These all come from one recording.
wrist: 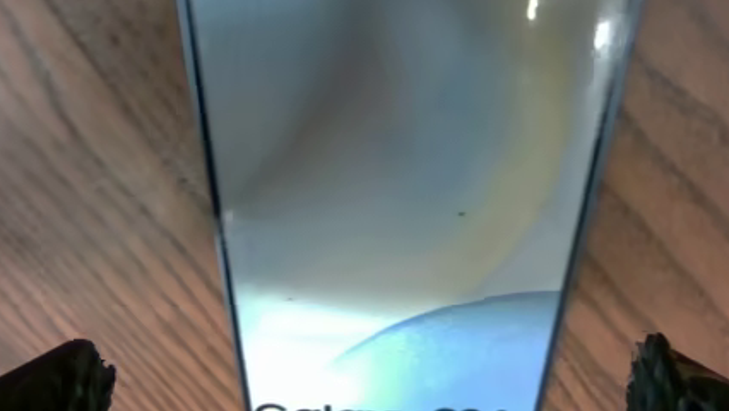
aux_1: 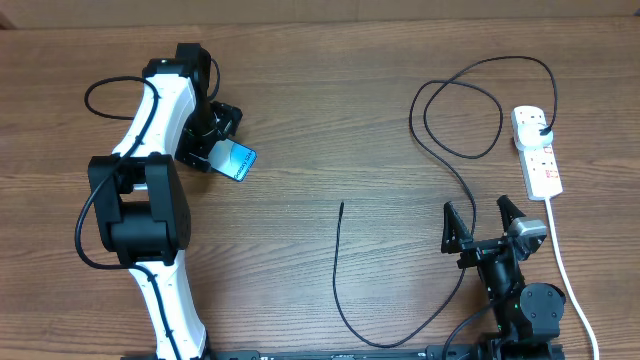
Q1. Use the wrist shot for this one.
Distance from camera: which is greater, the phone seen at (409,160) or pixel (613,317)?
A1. pixel (613,317)

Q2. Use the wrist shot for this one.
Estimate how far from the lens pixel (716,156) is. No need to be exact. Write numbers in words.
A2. eleven centimetres

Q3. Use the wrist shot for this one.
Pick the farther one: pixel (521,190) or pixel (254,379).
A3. pixel (254,379)

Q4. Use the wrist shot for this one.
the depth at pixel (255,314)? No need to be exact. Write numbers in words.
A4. twelve centimetres

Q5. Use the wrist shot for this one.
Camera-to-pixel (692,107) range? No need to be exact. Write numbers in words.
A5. eleven centimetres

